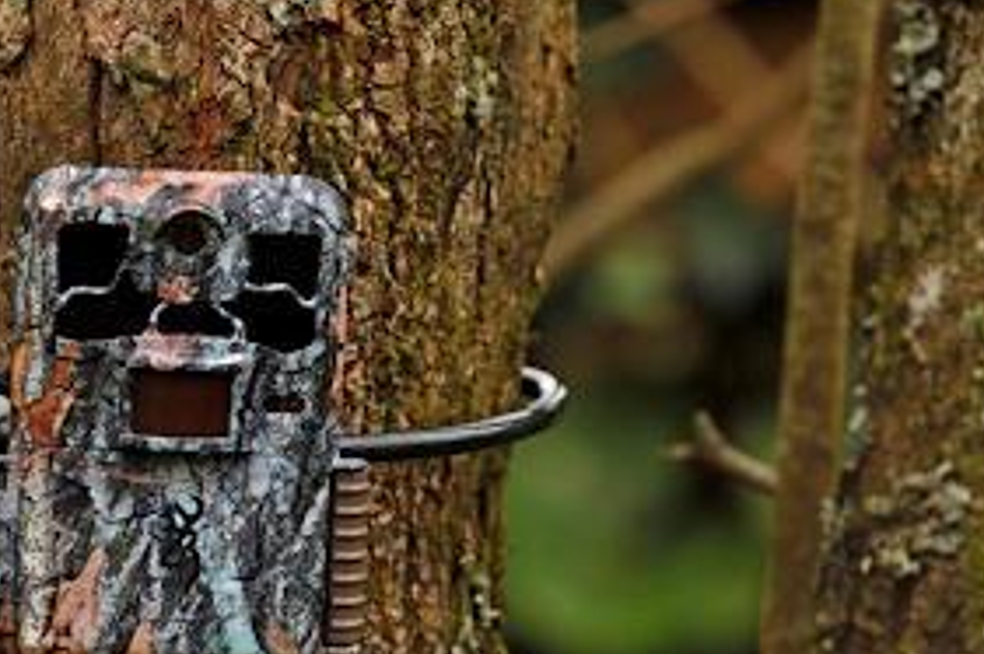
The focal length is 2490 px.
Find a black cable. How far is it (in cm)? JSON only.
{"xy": [463, 431], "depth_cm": 62.7}
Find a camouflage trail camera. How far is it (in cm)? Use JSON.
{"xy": [152, 442], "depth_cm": 59.0}
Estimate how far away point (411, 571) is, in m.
0.65
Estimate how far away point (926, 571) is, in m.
0.82
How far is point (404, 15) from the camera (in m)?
0.63
